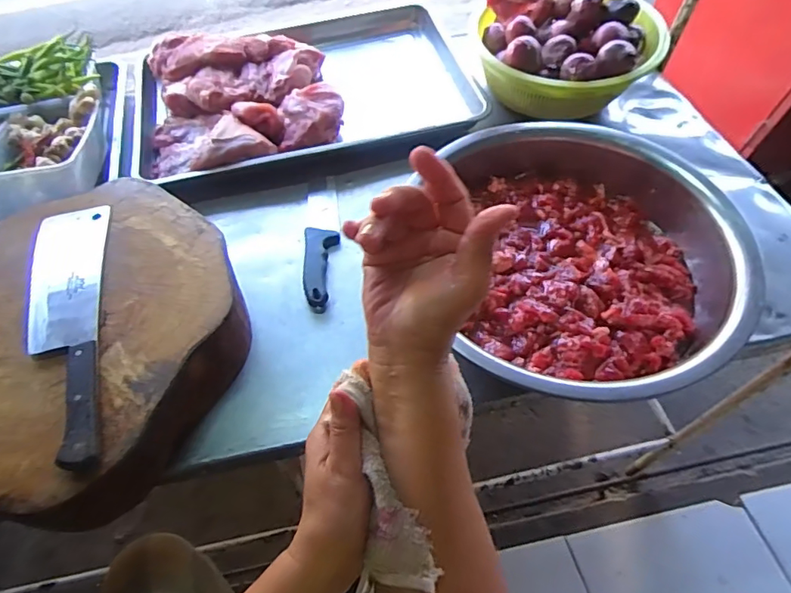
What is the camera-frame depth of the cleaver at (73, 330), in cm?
59.1
